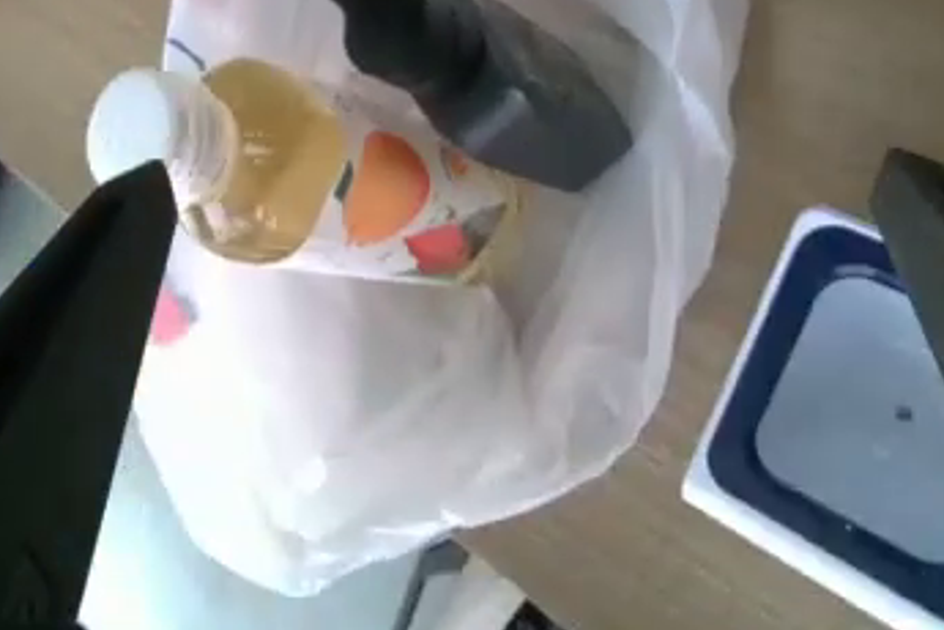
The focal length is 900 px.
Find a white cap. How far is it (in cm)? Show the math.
Position in the image: (162, 121)
Endpoints: (90, 116), (234, 150)
Apparent size = √((234 - 90)² + (150 - 116)²) = 148 px
Real size ≈ 4.3 cm
Depth = focal length × real size / apparent size = 900 × 4.3 / 148 = 26.1 cm
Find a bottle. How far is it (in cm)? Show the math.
Position in the image: (307, 190)
Endpoints: (260, 263), (333, 98)
Apparent size = √((333 - 260)² + (263 - 98)²) = 180 px
Real size ≈ 5.9 cm
Depth = focal length × real size / apparent size = 900 × 5.9 / 180 = 29.5 cm
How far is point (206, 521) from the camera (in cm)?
34.6
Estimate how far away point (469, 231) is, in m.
0.353
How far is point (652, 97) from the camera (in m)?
0.352
